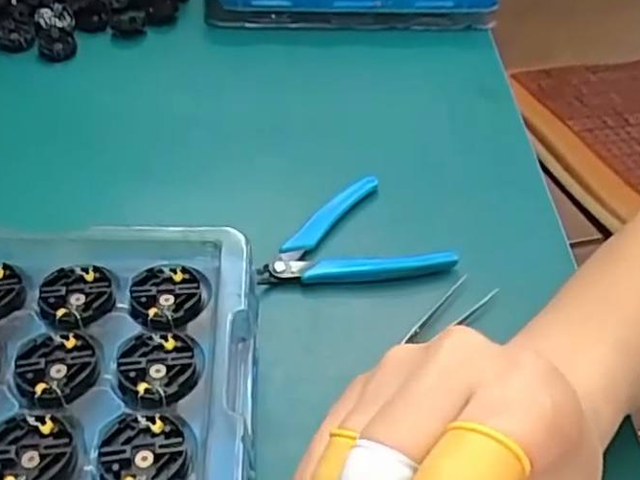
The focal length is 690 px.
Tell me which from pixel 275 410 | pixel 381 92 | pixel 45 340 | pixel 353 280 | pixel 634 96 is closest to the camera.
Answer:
pixel 45 340

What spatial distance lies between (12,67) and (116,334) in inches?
14.91

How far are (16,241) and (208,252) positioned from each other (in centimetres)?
8.6

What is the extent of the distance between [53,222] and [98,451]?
42.2 cm

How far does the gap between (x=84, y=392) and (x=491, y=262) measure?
20.94 inches

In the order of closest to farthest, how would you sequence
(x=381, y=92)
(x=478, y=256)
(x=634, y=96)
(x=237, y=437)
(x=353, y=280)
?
(x=237, y=437) < (x=353, y=280) < (x=381, y=92) < (x=478, y=256) < (x=634, y=96)

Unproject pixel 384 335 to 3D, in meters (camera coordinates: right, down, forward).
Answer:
(0.035, 0.052, 0.377)

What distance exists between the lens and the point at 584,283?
12.83 inches

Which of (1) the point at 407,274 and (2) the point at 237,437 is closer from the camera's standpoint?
(2) the point at 237,437

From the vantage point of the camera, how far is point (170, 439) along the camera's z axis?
9.69 inches

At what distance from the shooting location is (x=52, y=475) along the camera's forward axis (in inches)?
9.25

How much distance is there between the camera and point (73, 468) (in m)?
0.24

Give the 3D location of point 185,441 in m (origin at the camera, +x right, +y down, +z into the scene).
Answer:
(-0.048, 0.072, 0.247)

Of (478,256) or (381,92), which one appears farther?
(478,256)

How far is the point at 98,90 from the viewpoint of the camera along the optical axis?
1.933ft

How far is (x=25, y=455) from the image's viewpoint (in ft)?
0.79

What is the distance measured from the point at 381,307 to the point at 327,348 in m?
0.04

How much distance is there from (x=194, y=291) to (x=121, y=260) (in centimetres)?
4.3

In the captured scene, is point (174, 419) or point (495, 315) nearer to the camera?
point (174, 419)

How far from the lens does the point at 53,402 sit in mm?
257

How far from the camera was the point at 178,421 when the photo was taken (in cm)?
25.5

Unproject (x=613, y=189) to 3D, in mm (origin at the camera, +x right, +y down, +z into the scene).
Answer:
(388, -68, 922)

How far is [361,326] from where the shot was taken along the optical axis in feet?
1.24
